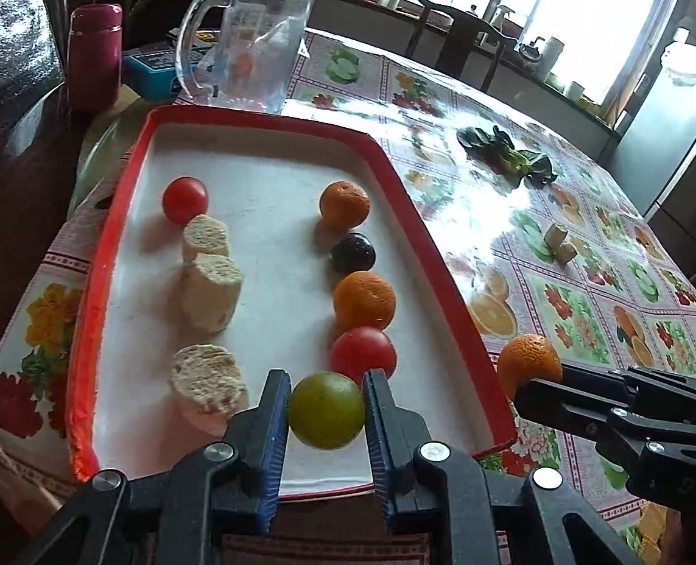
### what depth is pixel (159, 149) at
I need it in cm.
approximately 26.6 centimetres

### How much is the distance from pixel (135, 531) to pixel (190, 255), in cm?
approximately 15.1 centimetres

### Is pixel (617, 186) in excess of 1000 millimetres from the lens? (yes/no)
no

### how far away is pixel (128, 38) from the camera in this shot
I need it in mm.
approximately 1294 millimetres

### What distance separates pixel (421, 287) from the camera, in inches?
approximately 10.2 inches

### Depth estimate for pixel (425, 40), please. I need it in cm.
approximately 135.9 centimetres

